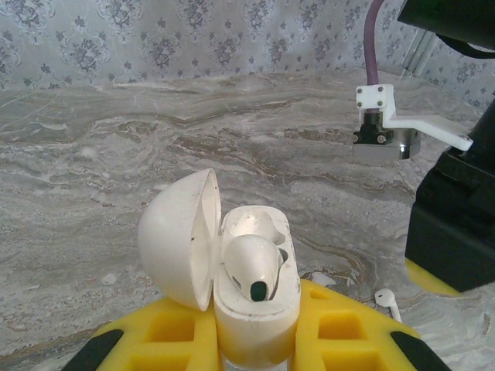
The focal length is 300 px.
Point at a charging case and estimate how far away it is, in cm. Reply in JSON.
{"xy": [182, 241], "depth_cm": 6.4}
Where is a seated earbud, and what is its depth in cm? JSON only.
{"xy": [253, 260], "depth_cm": 6.7}
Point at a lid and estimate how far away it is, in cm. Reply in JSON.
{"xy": [179, 224], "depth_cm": 6.6}
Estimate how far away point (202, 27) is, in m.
0.509
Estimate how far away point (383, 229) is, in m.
0.331
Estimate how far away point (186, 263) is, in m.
0.063
